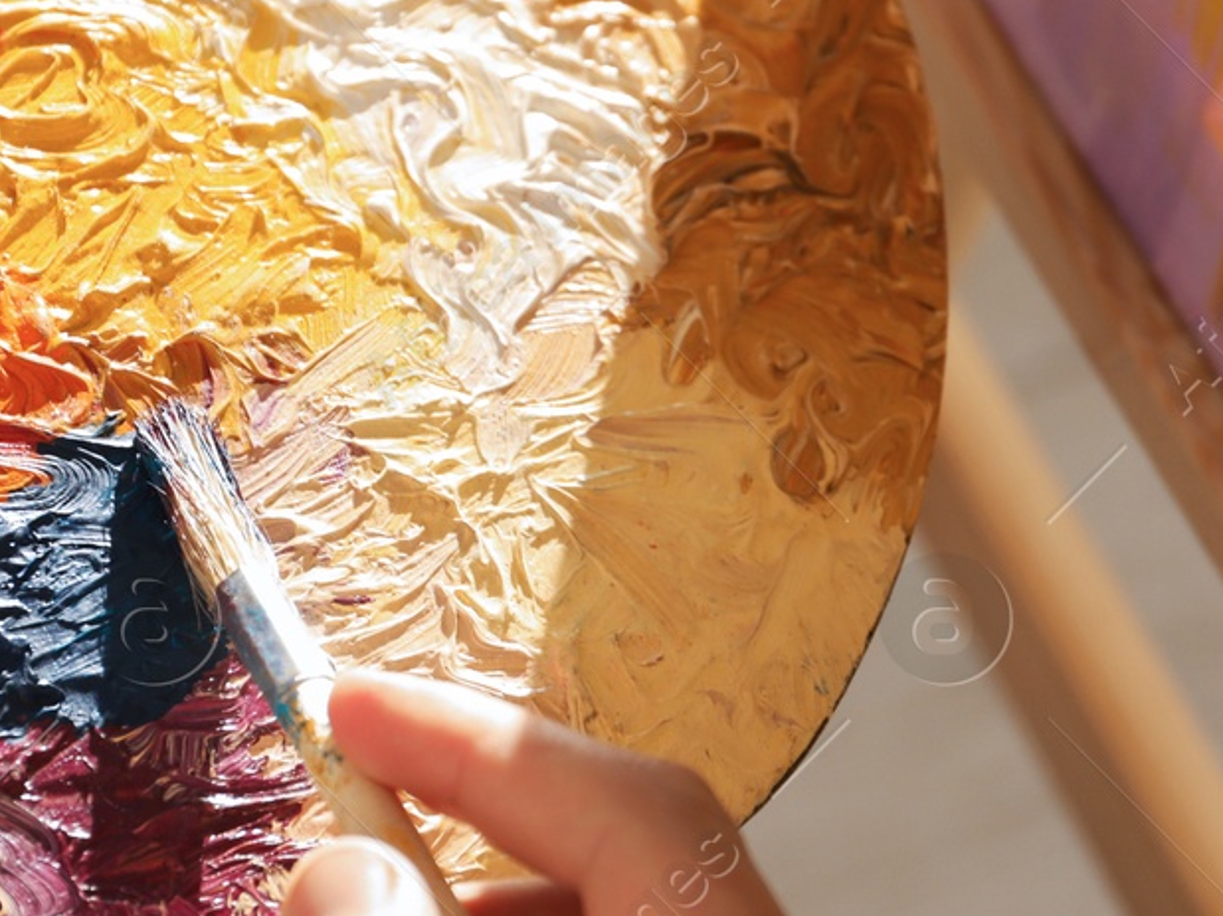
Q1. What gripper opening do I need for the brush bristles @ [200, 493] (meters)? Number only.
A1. 0.011

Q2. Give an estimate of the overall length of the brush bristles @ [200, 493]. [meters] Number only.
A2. 0.027

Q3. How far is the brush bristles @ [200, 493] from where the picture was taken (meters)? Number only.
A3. 0.366

